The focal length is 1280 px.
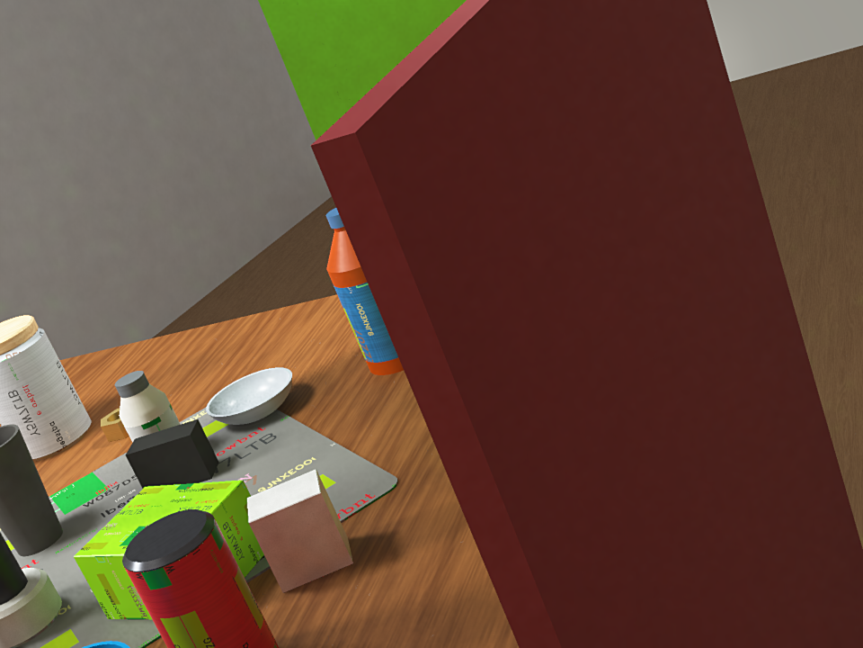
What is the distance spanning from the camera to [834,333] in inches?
118.90

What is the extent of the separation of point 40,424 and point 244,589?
624 mm

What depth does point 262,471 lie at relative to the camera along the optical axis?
1.179 metres

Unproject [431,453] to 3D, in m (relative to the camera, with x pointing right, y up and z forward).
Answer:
(0.000, -0.110, 1.093)

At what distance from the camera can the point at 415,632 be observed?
86.2 cm

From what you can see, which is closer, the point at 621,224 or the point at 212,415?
the point at 621,224

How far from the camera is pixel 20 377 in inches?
54.39

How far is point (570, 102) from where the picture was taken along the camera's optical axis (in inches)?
30.21

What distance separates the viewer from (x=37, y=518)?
118.7 cm

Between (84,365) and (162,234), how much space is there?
345.3cm

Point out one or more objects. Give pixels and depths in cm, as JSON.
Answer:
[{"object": "bowl", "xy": [251, 396], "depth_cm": 134.0}]

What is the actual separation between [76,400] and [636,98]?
2.591ft

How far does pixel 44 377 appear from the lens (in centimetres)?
139.7

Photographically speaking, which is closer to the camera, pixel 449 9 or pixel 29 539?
pixel 449 9

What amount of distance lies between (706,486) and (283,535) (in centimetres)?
31.3

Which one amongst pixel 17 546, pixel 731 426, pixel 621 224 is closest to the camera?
pixel 621 224

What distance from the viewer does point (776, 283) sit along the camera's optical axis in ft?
4.399

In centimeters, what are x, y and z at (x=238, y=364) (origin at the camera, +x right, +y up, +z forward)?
(-22.2, -4.6, 147.3)
